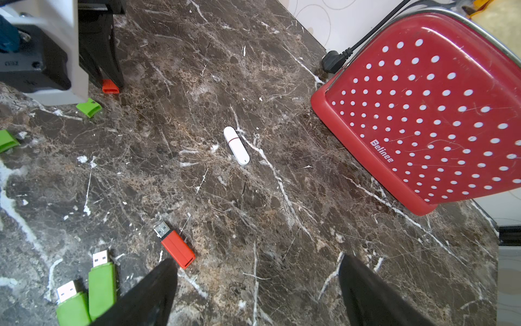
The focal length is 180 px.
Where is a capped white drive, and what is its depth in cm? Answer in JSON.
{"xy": [236, 146], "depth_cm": 26.4}
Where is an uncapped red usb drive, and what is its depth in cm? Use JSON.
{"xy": [176, 245], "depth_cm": 20.1}
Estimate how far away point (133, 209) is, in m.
0.21
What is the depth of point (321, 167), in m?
0.31
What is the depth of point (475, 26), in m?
0.18
